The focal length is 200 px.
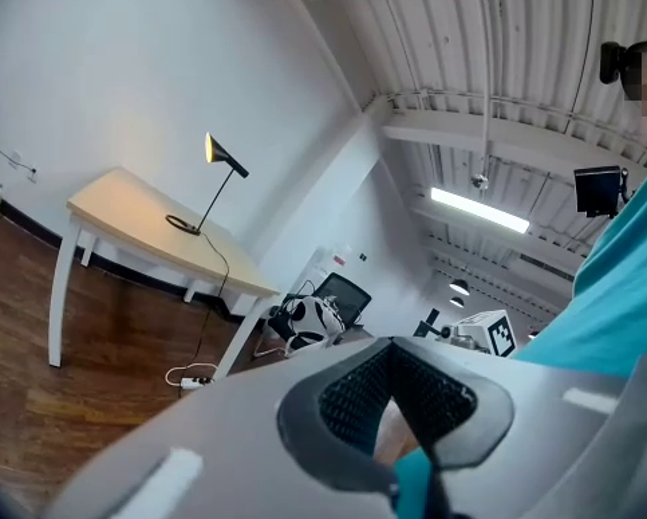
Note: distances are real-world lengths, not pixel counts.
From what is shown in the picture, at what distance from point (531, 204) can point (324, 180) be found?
10.025ft

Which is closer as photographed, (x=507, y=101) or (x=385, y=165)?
(x=507, y=101)

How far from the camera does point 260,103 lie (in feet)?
5.288

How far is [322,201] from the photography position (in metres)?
2.127

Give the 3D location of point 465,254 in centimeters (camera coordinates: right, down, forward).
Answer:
(322.6, -8.2, 390.9)

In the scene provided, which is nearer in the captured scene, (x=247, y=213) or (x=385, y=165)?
(x=247, y=213)

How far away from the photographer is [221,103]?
56.85 inches

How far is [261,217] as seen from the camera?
202.4cm

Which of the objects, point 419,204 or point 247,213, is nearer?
point 247,213

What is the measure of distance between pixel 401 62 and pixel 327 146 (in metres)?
1.360

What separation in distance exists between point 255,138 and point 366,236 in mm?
2112

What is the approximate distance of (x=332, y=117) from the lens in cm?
206.2

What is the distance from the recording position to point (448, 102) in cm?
169.0

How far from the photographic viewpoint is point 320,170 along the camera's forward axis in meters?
2.036

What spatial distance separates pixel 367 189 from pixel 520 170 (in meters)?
2.214

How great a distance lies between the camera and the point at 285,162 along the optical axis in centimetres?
196.7

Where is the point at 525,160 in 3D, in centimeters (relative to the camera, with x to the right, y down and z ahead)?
(210.6, -105.1, 133.0)

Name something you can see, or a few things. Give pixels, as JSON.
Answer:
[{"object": "lamp", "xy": [221, 154]}]
